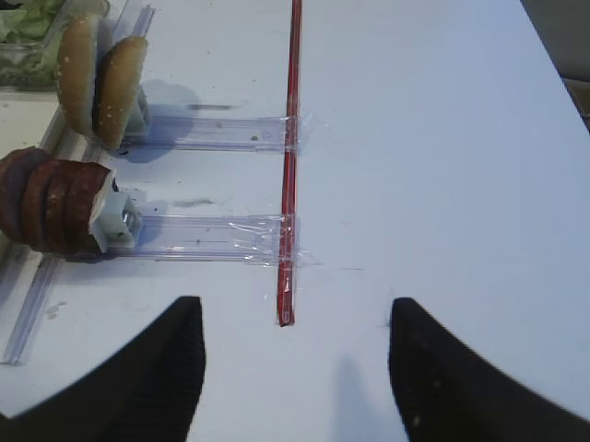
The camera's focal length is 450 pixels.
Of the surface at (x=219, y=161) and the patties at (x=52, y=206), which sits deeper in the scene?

the surface at (x=219, y=161)

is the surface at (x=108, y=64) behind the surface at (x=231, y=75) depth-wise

nope

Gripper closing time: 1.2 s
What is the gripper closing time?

The gripper closing time is 1.2 s.

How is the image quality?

The scene is evenly lit, but the dark gripper fingers in the foreground look blurry.

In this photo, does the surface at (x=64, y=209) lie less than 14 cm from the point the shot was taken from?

nope

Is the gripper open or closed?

It is open.

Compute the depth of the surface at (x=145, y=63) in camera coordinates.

42.8 cm

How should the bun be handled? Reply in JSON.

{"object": "bun", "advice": "grip it gently by the sides and avoid squeezing it"}

